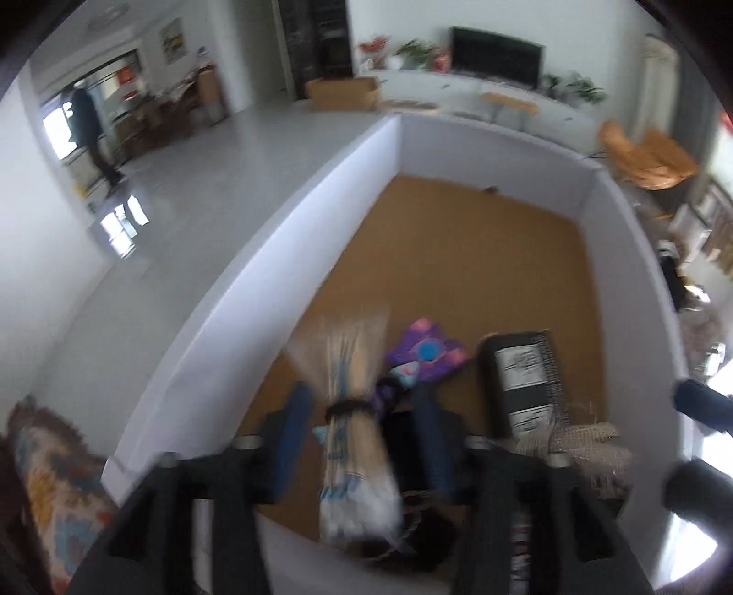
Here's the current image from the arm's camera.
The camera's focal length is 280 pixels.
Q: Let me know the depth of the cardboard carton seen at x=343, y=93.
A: 2.10 metres
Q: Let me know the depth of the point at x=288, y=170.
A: 1.70 metres
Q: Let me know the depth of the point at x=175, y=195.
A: 1.80 metres
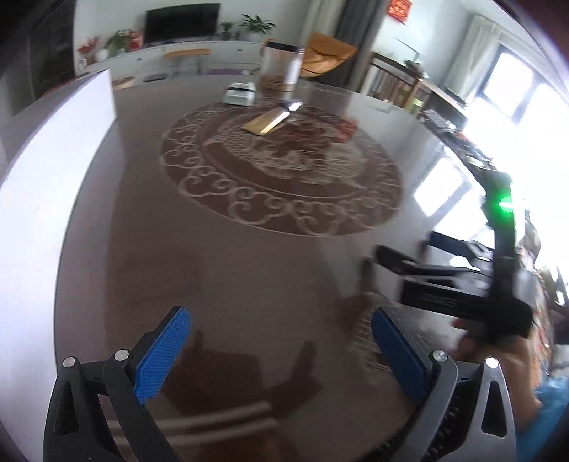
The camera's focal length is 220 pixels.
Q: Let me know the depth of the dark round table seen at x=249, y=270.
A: 0.16 metres
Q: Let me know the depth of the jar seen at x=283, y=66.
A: 0.34 metres
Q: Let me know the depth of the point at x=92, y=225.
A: 0.15 metres
